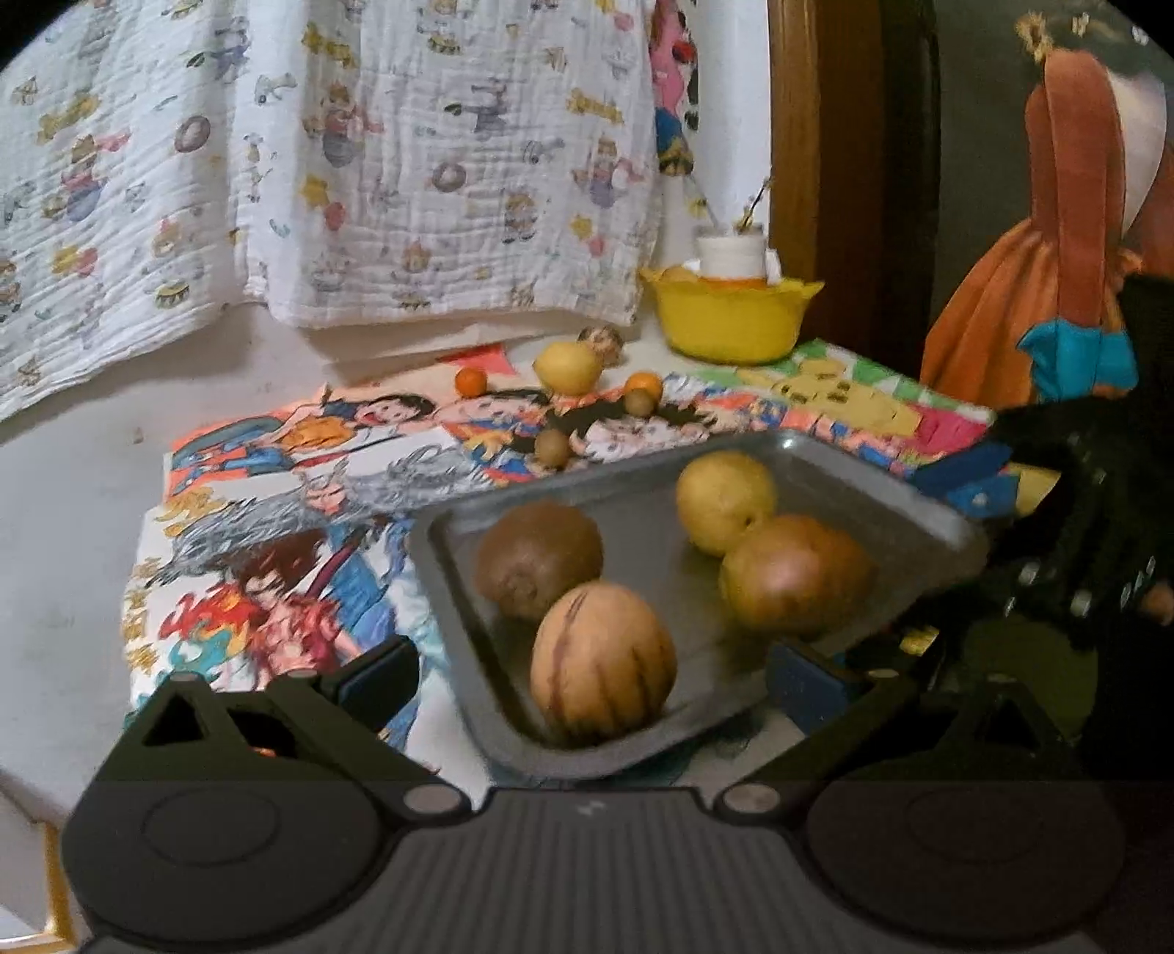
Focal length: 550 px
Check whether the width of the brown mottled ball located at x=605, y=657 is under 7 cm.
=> Yes.
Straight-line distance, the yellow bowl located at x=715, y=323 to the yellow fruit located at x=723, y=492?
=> About 37.4 cm apart.
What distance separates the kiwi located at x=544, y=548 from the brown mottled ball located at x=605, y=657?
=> 6.8 cm
